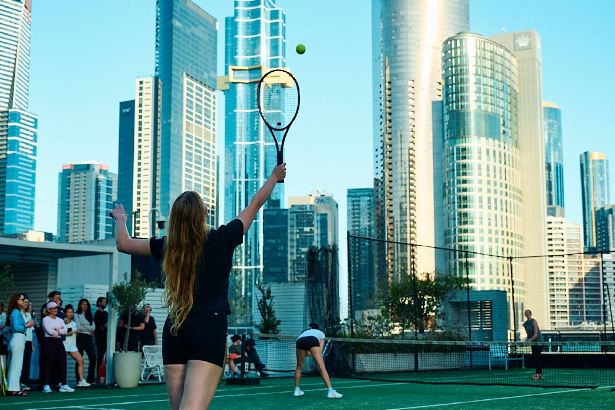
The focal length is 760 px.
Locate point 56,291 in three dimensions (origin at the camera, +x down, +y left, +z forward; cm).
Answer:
(159, 457, 1389)

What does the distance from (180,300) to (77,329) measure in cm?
1182

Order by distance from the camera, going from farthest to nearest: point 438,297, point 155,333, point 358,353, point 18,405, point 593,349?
point 438,297, point 593,349, point 358,353, point 155,333, point 18,405

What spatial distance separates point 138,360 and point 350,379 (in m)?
5.35

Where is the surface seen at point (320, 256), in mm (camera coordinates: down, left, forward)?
(1593, -415, 23438)

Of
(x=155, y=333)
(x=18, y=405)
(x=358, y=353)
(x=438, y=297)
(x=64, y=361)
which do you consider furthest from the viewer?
(x=438, y=297)

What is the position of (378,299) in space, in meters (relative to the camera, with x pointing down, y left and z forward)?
(7.56, -5.63, 60.72)

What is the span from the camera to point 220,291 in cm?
400

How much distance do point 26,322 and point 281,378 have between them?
306 inches

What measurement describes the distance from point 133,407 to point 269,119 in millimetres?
5229

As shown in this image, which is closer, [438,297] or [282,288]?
[282,288]

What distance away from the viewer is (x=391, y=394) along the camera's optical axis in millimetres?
13445

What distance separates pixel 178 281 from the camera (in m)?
3.91

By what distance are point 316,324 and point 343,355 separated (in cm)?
841

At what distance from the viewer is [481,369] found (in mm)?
24641

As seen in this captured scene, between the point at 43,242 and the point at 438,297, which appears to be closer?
the point at 43,242

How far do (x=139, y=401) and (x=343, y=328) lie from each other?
12811 mm

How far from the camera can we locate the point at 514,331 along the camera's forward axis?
30.9 metres

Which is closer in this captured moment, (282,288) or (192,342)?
(192,342)

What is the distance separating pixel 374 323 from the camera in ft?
86.3

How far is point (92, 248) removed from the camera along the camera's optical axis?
1565cm

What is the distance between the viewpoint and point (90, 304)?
17.5 metres

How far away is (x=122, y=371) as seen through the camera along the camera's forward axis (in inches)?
599
